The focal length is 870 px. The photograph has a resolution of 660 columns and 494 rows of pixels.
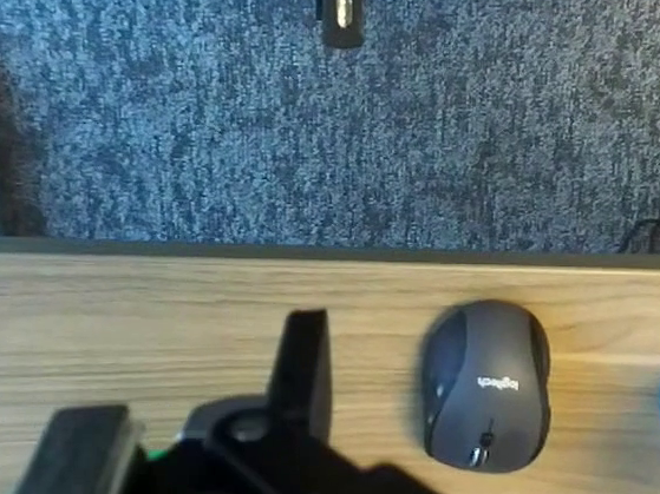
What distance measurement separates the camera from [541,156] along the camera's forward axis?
3.941 feet

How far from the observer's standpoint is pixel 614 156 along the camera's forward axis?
1.20 m

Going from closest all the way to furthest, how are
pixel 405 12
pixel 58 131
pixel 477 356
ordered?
pixel 477 356 < pixel 405 12 < pixel 58 131

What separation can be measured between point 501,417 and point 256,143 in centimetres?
84.2

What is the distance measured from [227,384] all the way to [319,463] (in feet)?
1.24

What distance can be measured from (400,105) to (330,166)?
0.13 metres

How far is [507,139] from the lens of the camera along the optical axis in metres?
1.19

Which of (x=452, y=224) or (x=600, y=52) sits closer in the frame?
(x=600, y=52)

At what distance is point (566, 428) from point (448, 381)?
97 mm

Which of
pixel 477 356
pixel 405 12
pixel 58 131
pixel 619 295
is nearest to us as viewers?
pixel 477 356

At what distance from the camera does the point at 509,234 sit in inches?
49.05

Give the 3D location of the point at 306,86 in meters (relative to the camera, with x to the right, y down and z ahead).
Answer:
(-0.030, -0.217, 1.179)

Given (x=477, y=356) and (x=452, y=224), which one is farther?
(x=452, y=224)

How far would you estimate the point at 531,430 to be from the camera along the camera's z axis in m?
0.43

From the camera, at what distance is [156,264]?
0.45 m

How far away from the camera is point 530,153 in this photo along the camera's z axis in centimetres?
120.0

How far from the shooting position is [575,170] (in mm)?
1208

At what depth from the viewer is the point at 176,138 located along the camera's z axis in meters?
1.22

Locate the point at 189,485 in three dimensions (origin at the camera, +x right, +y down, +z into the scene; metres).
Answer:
(-0.018, 0.031, 0.113)

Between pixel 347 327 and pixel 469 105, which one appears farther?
pixel 469 105

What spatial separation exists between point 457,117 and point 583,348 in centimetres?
76.0

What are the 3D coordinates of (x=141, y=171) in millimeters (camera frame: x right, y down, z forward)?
(-260, -105, 1236)

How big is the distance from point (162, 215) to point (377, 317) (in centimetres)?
84.7
